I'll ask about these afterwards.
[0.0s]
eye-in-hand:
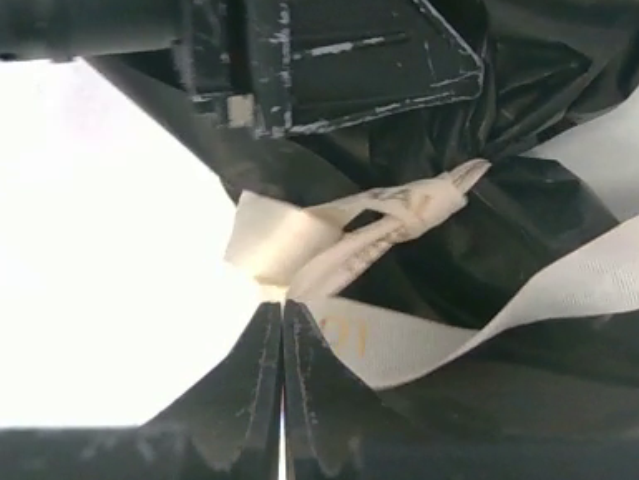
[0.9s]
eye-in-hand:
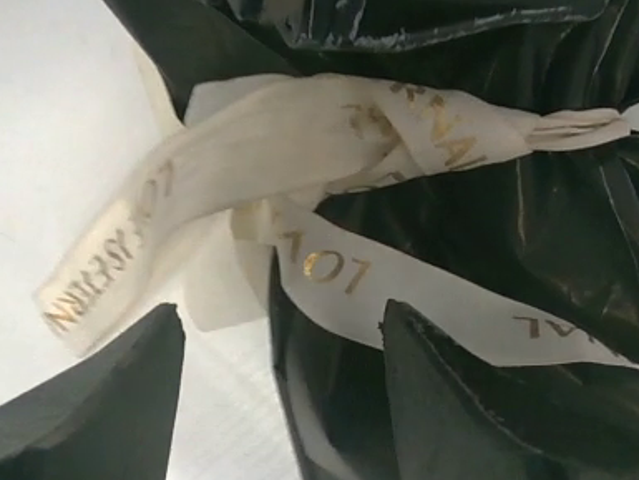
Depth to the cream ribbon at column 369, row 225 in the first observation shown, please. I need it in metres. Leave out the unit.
0.246
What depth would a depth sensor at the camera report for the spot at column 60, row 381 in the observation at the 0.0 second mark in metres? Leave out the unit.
0.363
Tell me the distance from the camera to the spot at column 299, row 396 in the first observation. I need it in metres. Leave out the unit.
0.091
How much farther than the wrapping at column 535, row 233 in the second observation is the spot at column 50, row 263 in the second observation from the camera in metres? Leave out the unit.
0.076
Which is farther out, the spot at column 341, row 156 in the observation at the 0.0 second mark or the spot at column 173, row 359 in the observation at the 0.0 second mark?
spot at column 173, row 359 in the observation at the 0.0 second mark
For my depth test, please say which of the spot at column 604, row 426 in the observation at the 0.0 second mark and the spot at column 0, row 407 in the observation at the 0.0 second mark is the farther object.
spot at column 0, row 407 in the observation at the 0.0 second mark
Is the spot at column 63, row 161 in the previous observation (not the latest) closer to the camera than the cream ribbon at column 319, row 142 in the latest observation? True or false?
false
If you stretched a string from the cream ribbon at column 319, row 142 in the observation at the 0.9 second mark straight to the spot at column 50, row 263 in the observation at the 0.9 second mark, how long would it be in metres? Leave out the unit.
0.146
